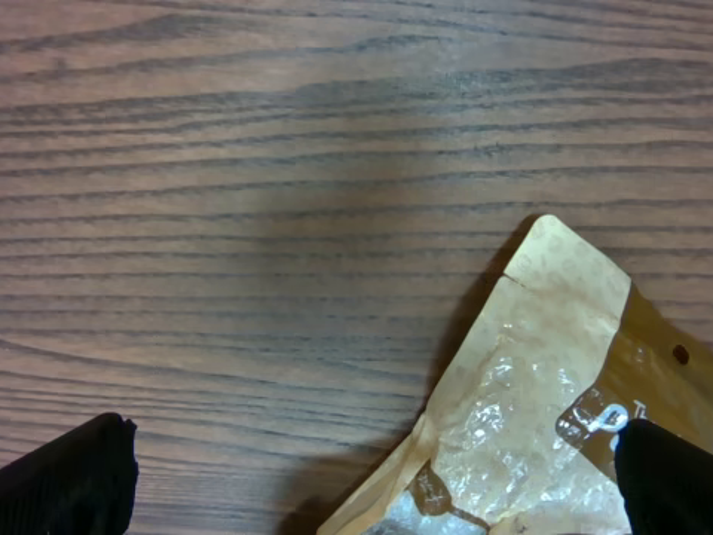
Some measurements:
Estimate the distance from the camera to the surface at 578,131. That's 16.3 cm.
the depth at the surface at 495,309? Estimated at 15.7 cm.
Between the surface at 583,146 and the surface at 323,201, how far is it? I'd say 9.4 cm.
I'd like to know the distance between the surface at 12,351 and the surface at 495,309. My estimate is 18.5 cm.
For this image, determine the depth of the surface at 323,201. 17.4 cm or so.
